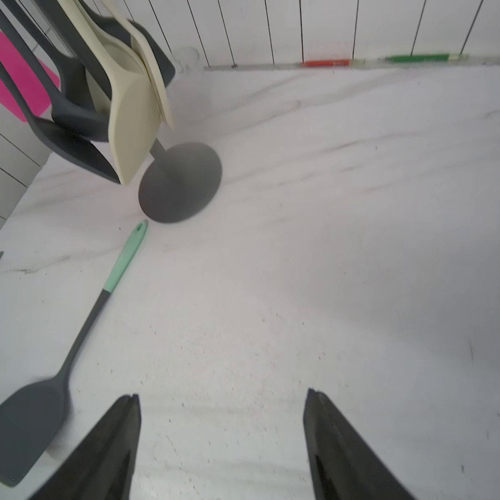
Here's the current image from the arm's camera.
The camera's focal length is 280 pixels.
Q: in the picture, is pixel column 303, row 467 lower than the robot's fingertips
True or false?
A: True.
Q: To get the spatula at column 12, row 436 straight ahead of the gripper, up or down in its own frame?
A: For pointing at the spatula at column 12, row 436, the required vertical shift in the gripper's frame is down.
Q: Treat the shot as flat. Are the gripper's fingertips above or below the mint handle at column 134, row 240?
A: The gripper's fingertips appear below the mint handle at column 134, row 240 in the shot.
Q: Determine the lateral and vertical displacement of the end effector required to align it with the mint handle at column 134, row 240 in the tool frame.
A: It's 12.9 cm to the left and 8.6 cm down.
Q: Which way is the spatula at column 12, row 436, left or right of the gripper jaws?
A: My answer: left.
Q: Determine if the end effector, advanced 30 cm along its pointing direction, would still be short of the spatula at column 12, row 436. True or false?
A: false
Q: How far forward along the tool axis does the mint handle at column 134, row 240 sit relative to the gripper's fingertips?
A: The mint handle at column 134, row 240: 31.4 cm.
